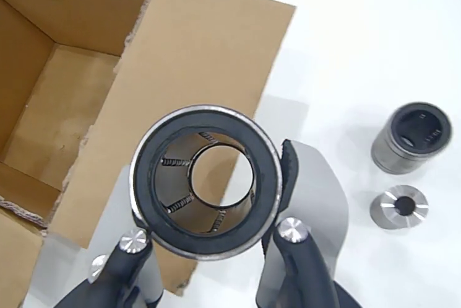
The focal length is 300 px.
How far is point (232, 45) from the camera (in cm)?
21.8
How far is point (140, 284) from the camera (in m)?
0.088
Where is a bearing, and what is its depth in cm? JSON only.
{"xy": [163, 199], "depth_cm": 10.5}
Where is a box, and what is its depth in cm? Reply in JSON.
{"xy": [18, 56], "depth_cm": 44.0}
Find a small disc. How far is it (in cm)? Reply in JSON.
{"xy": [398, 206], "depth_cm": 25.8}
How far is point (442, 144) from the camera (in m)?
0.238
